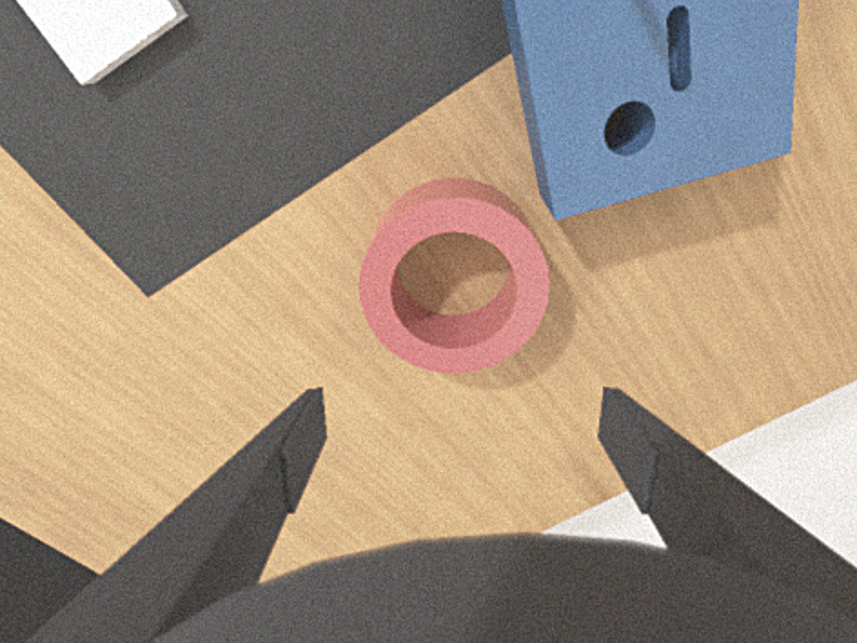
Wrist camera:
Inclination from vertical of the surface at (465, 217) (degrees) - 90°
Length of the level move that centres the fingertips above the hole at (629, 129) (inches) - 3.8 inches
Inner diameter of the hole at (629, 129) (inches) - 1.0 inches
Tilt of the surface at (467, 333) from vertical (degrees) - 0°
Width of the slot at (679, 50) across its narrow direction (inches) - 0.4 inches
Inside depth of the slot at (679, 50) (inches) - 0.7 inches
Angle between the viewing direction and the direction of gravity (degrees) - 27°
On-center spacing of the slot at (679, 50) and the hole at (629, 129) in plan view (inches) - 1.4 inches
